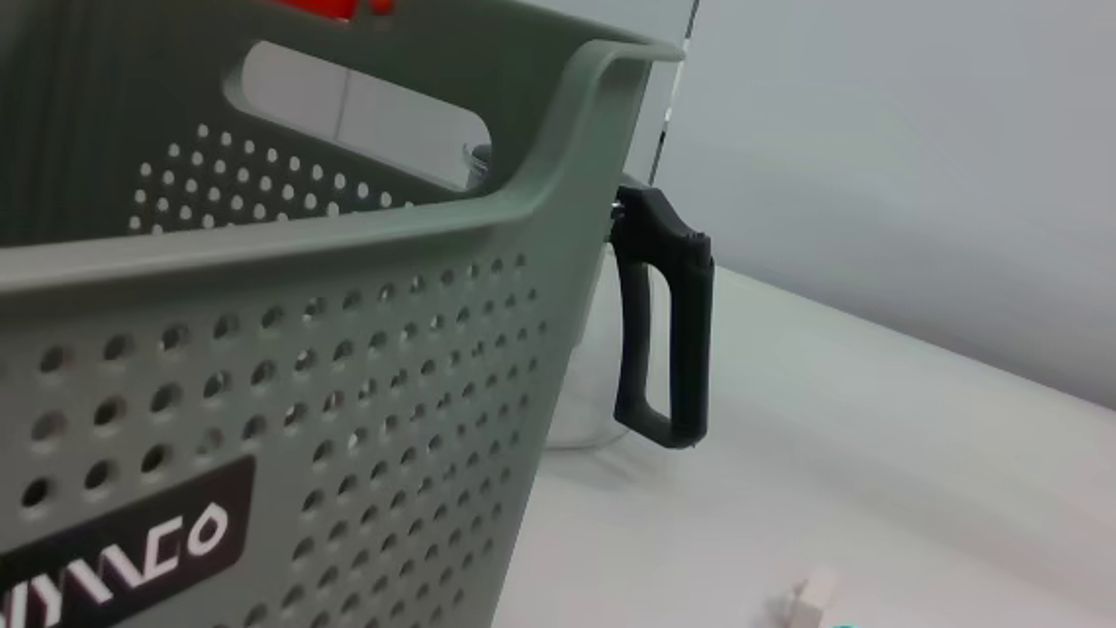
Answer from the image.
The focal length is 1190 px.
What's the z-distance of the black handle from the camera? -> about 491 mm
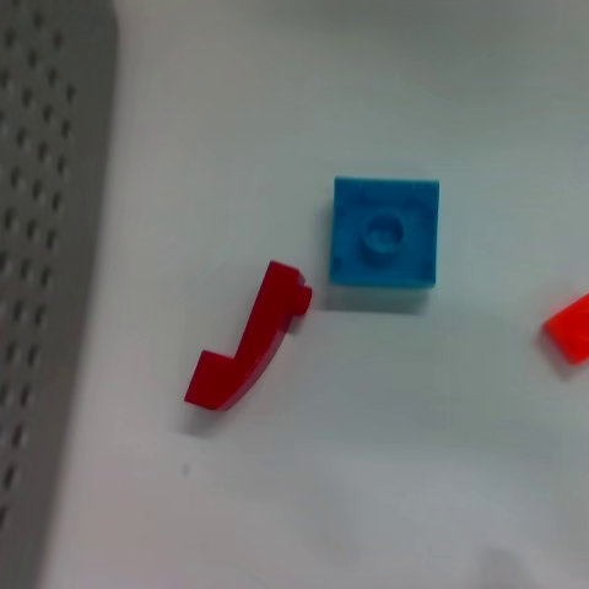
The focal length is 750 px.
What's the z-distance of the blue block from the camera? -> about 222 mm
